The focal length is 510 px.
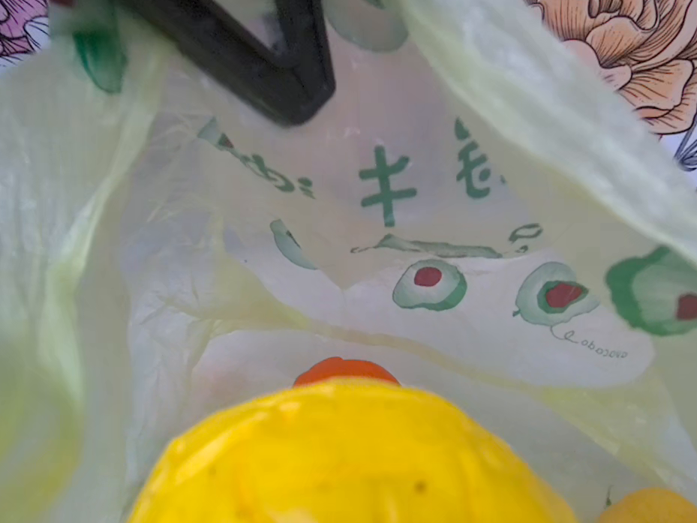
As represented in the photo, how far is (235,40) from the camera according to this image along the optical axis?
0.12 meters

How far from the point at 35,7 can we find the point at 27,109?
0.39 m

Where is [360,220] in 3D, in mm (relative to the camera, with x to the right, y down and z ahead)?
(4, -11, 163)

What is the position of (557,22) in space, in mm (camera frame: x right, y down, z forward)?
(254, -268, 646)

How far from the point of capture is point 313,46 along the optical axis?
0.13m

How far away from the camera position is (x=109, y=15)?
11.7cm

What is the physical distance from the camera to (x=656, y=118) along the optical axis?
0.57 meters

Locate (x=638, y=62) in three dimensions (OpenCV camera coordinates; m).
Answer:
(0.316, -0.199, 0.575)

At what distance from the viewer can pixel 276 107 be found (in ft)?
0.43

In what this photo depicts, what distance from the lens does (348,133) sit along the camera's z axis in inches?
5.71

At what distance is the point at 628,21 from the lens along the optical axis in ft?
1.90

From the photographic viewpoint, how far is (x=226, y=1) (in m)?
0.12

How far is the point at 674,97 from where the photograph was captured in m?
0.55
